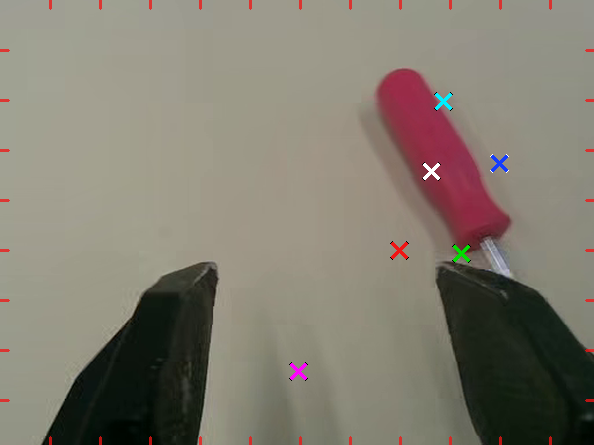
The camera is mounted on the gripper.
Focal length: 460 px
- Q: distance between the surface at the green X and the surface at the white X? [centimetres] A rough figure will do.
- 3 centimetres.
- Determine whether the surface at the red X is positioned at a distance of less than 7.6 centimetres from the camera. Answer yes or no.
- No.
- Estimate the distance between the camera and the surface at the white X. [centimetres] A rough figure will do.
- 17 centimetres.
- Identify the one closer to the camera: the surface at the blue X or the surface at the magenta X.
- The surface at the magenta X.
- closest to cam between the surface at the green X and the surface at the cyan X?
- The surface at the green X.
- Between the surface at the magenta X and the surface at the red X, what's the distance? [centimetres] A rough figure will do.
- 6 centimetres.
